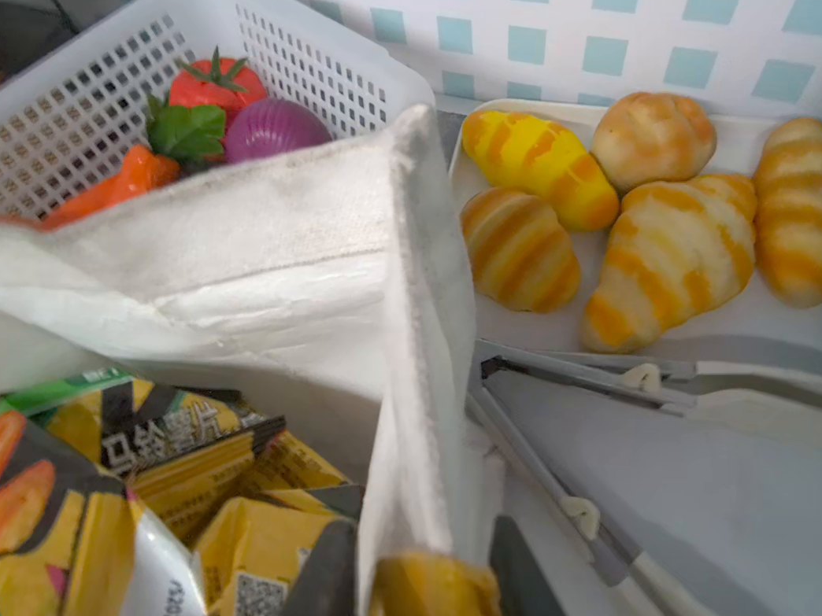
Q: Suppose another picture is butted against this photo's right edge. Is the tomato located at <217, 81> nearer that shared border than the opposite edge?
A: No
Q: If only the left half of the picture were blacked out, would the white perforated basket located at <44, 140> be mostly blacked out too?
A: Yes
